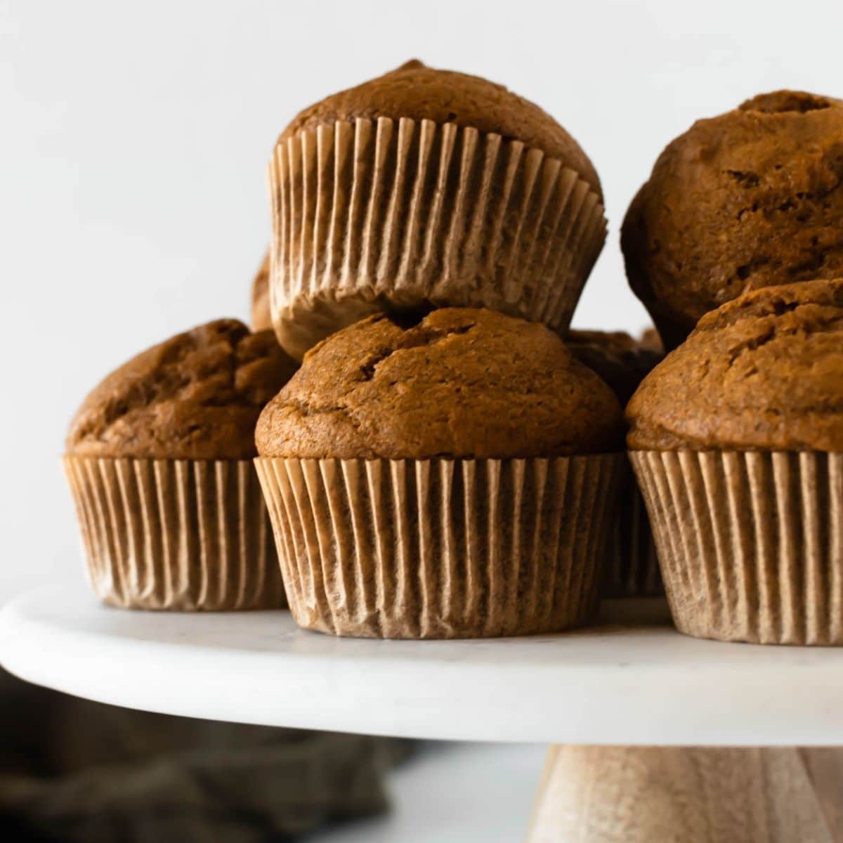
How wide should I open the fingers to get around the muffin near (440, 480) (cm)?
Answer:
That'd be about 6.8cm.
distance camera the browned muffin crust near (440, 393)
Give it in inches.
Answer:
The depth is 12.7in.
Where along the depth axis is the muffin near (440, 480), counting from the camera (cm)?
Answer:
32.1cm from the camera.
